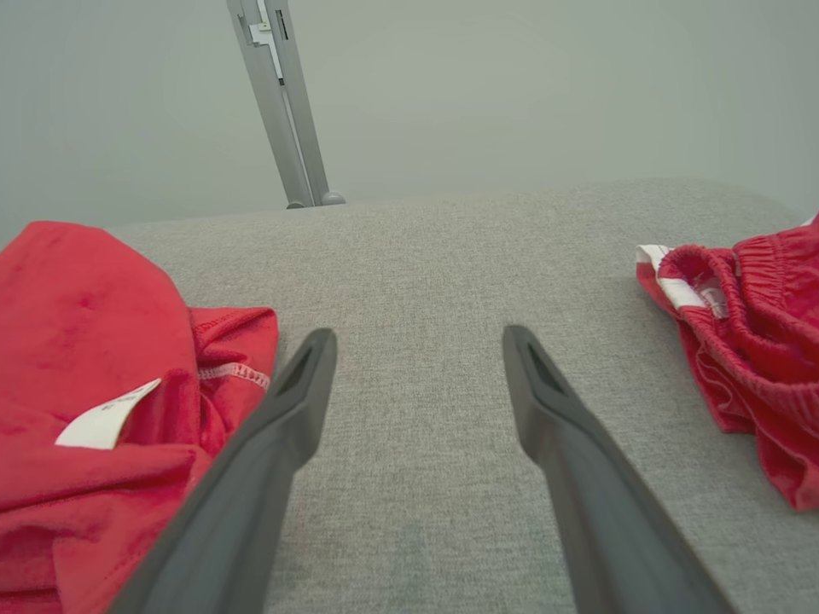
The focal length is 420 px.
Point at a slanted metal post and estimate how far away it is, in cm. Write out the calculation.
Pixel: (281, 103)
Endpoints: (259, 108), (307, 95)
Span in the image = sqrt((307 - 259)^2 + (108 - 95)^2) = 50 px
Actual span: about 7.4 cm
Depth = focal length * actual span / span in the image = 420 * 7.4 / 50 = 62.2 cm
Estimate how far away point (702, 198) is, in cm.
34.9
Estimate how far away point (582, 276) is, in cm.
26.4
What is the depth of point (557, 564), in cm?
14.6
